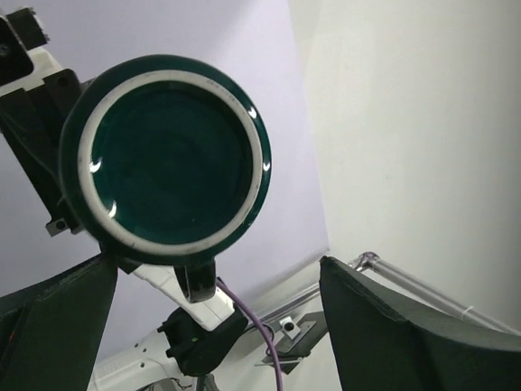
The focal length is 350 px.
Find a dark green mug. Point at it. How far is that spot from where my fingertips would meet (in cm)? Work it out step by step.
Where the fingertips would meet: at (216, 261), depth ≈ 14.9 cm
Dark green mug: at (164, 146), depth ≈ 14.4 cm
Ahead = object depth − fingertip depth = 14.4 − 14.9 = -0.5 cm
Right of the fingertips ≈ -2.1 cm
Down from the fingertips ≈ -4.7 cm
Total distance = √(ahead² + right² + down²) = √((-0.5)² + (-2.1)² + (-4.7)²) = 5.2 cm
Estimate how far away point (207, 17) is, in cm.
70.0
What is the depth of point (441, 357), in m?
0.063
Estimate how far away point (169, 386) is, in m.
0.992
